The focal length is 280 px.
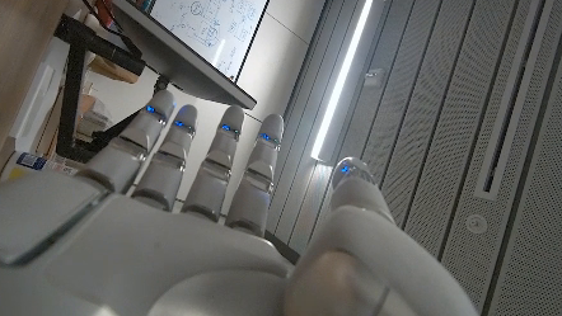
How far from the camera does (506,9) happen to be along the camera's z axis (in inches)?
59.18

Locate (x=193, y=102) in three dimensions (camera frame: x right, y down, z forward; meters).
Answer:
(-0.738, -0.435, 2.271)

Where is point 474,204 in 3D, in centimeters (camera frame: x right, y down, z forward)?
(83.0, 18.5, 134.0)

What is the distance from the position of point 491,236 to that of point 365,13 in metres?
1.560

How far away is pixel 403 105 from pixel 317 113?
734 millimetres

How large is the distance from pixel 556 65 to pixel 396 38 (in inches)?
34.84

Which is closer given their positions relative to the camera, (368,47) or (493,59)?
(493,59)

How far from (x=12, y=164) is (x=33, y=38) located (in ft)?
1.404

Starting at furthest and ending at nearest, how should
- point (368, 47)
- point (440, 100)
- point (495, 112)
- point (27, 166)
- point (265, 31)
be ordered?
point (265, 31) → point (368, 47) → point (440, 100) → point (495, 112) → point (27, 166)

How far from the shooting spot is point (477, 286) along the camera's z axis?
1.243 meters

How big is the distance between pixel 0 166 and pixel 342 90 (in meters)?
1.879

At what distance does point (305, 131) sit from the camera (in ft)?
7.888

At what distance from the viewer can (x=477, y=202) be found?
1.336 meters

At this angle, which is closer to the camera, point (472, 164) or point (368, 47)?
point (472, 164)

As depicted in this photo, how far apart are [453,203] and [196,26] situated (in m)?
1.856

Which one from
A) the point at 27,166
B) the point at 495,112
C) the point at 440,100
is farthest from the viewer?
the point at 440,100

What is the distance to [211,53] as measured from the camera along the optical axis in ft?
6.767

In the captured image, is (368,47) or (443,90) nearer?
(443,90)

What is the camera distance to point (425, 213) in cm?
148.2

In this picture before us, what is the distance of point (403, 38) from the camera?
1.935 meters

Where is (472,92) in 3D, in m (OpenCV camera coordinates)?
(0.935, -0.308, 1.503)

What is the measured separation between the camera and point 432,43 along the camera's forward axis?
1.761 m

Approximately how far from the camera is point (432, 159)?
5.064ft
